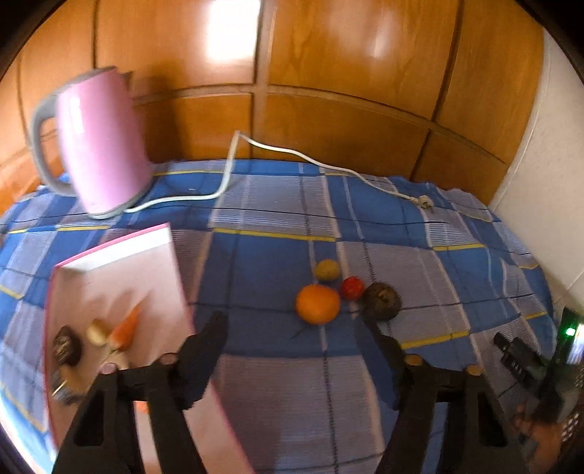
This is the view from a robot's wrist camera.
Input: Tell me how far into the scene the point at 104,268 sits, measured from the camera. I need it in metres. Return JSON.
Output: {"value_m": 0.211}
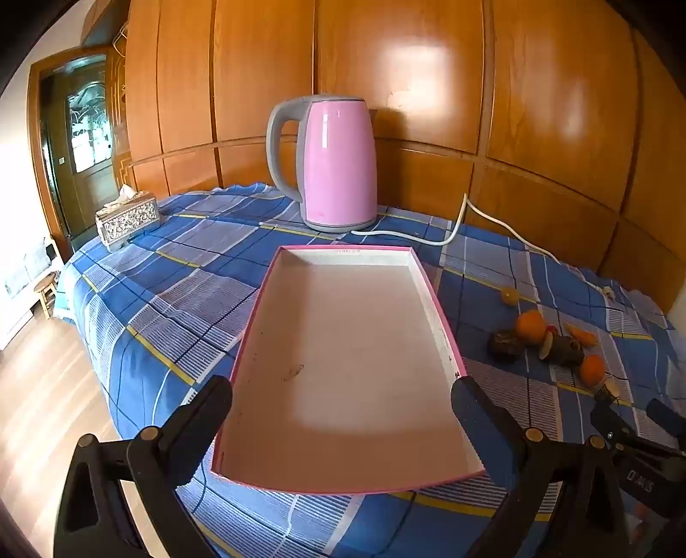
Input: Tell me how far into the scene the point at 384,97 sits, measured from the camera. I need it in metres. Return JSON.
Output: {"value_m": 0.432}
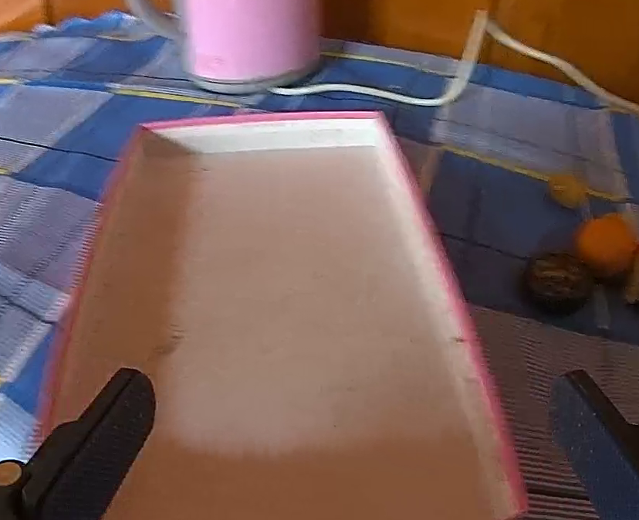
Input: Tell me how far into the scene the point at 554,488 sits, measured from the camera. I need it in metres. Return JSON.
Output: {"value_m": 0.174}
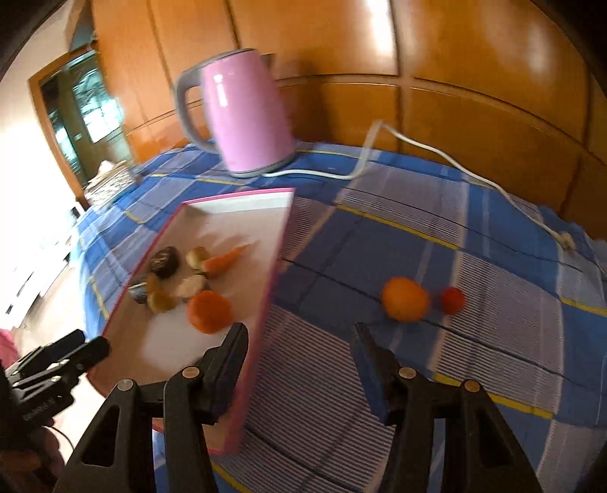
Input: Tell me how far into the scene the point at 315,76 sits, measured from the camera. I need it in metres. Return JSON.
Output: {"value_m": 0.365}
